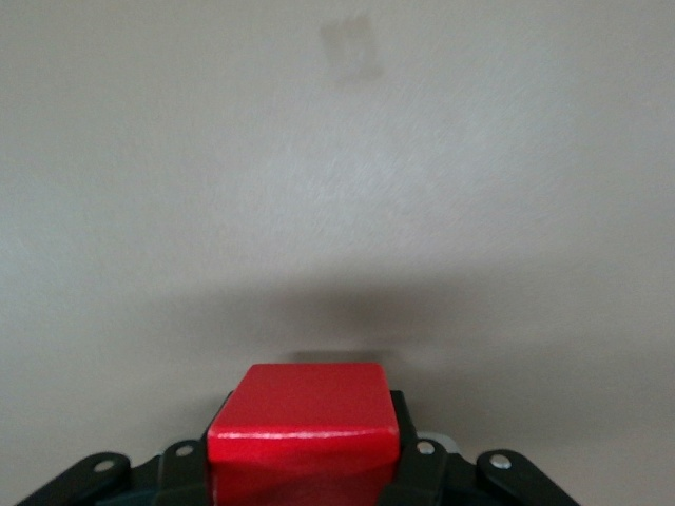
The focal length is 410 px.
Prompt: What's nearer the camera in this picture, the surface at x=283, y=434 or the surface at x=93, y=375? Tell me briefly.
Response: The surface at x=283, y=434, it seems.

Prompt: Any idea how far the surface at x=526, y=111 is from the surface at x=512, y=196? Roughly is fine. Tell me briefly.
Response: Just about 4 cm.

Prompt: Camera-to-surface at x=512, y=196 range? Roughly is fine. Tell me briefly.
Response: I'd estimate 18 cm.

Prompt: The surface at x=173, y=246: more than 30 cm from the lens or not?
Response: no

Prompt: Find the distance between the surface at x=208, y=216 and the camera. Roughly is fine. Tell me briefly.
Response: About 19 cm.

